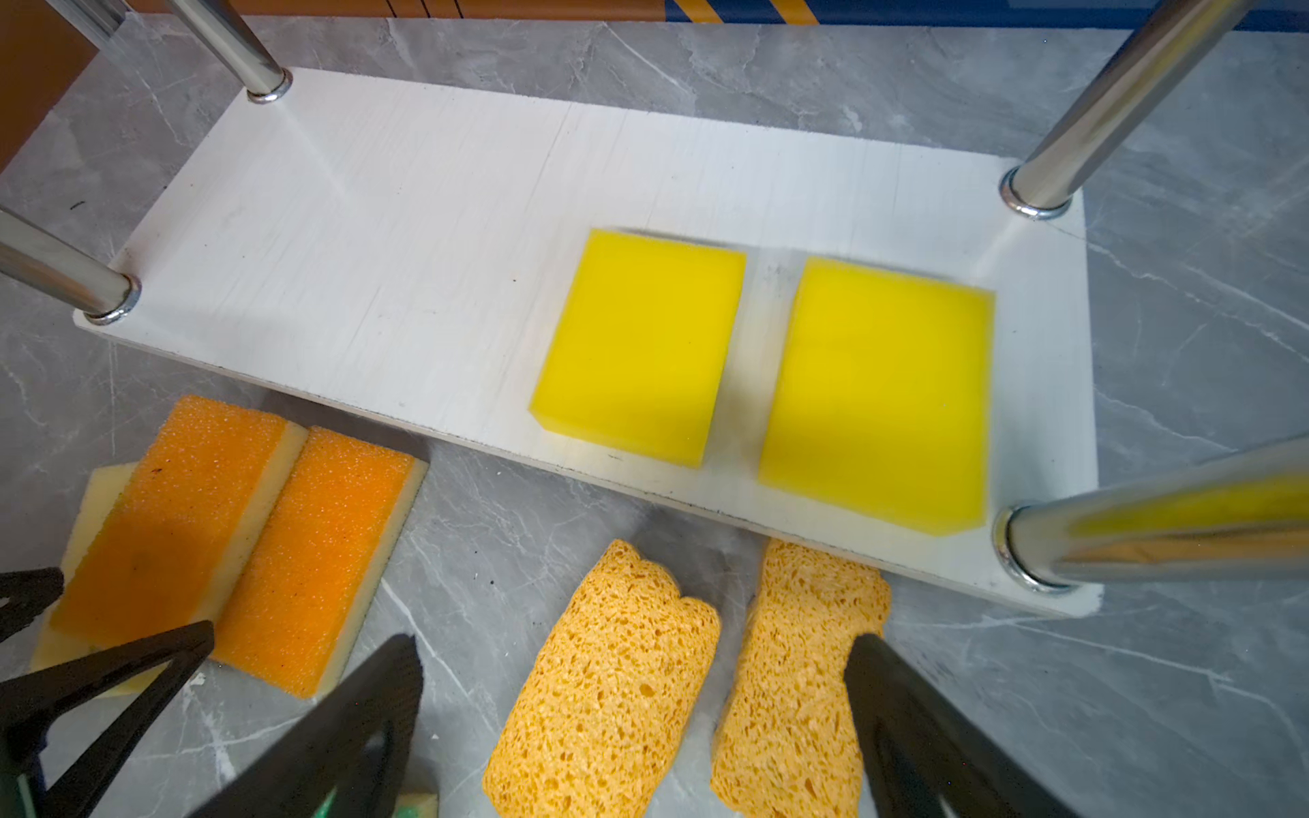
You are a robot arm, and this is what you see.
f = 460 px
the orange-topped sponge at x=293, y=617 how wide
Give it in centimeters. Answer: ~6.8 centimeters
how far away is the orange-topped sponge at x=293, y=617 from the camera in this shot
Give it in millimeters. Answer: ~231 millimeters
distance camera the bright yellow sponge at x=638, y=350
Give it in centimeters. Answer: ~18.3 centimeters
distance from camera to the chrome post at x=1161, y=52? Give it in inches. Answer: ~6.2 inches
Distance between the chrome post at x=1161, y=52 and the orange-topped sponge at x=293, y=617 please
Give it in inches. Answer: ~16.6 inches
